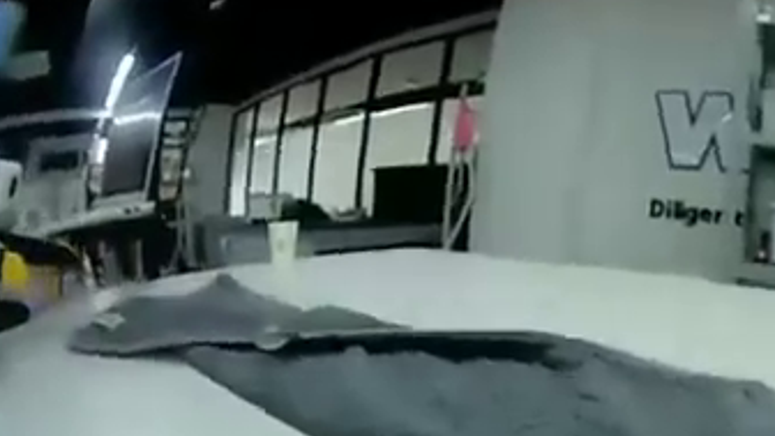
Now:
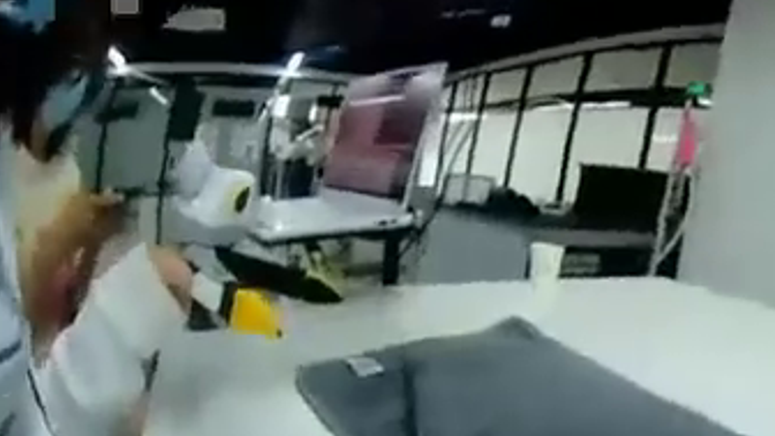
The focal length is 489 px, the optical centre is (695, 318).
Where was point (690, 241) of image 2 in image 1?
[476, 226]
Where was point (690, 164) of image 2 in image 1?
[468, 150]
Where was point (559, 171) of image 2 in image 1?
[355, 179]
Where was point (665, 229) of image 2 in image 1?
[450, 218]
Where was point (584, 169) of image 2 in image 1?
[377, 172]
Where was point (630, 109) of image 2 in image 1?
[419, 107]
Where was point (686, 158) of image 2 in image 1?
[463, 144]
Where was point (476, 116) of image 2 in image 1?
[278, 136]
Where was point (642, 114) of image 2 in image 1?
[429, 110]
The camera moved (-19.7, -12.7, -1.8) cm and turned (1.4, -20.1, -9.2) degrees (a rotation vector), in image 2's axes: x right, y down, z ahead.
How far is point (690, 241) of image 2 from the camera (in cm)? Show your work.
Same point in image 1: (476, 226)
Lens distortion: too large to triangulate
Depth by eye ≈ 314.7 cm
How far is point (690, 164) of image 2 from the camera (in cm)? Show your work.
Same point in image 1: (468, 150)
Lens distortion: too large to triangulate
Depth by eye ≈ 289.3 cm
